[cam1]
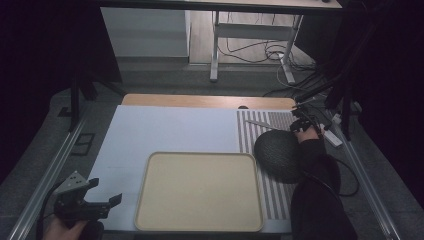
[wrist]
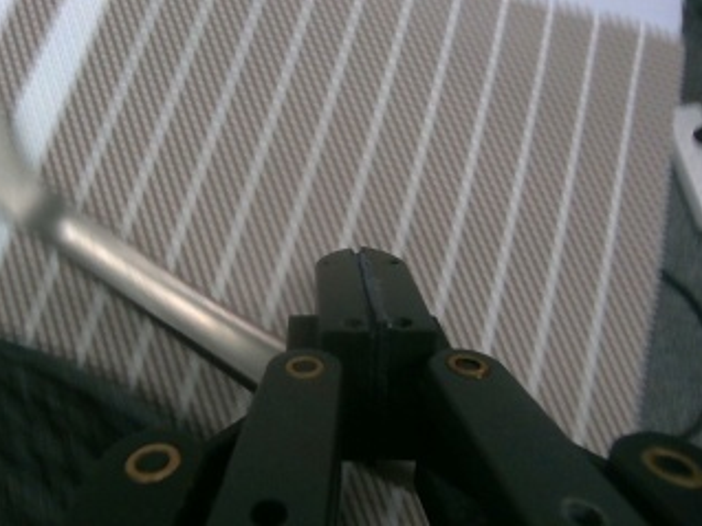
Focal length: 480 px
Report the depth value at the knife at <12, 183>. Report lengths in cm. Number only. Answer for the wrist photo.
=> 10.6
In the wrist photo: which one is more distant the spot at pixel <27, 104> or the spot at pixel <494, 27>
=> spot at pixel <494, 27>
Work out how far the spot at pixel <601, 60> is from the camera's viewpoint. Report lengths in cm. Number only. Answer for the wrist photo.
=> 13.8
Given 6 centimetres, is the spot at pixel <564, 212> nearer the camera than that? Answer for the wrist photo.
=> No.
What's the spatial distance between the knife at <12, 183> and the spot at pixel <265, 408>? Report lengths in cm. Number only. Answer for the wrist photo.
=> 9.0
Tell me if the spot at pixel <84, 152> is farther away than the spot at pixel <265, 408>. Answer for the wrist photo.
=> Yes.
